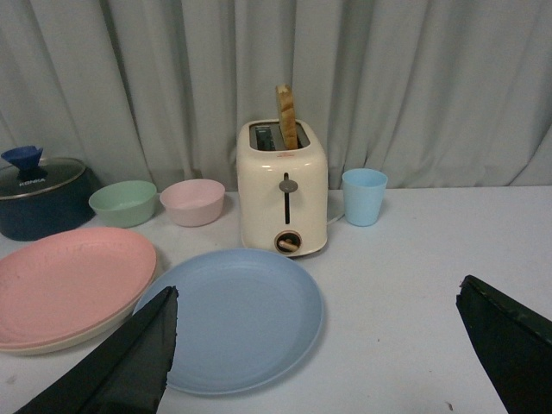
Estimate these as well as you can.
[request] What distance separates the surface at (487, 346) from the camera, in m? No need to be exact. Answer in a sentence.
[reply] The camera sees the surface at (487, 346) at a depth of 0.09m.
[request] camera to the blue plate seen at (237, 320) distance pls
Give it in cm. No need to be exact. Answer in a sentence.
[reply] The camera sees the blue plate seen at (237, 320) at a depth of 42cm.
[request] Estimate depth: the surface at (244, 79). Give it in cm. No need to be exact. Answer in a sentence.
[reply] Looking through the camera, the surface at (244, 79) is about 58cm away.
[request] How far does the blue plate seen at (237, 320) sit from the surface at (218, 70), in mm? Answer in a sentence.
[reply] The direct distance between the surface at (218, 70) and the blue plate seen at (237, 320) works out to 402mm.
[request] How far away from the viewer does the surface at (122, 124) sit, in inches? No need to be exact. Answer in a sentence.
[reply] The z-distance from the camera to the surface at (122, 124) is 25in.
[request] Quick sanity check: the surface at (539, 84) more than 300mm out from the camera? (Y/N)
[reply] Y
